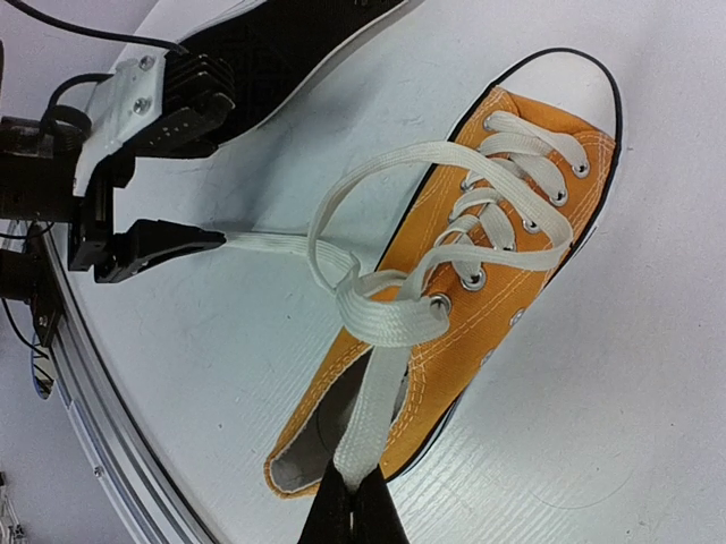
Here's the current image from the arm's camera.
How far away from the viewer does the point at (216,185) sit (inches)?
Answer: 11.3in
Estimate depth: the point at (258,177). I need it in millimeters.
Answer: 269mm
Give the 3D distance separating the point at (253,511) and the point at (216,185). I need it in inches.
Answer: 9.6in
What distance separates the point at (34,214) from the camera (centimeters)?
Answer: 15.9cm
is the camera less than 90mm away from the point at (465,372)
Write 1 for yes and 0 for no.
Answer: 0
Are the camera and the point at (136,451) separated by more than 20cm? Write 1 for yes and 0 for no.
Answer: 1
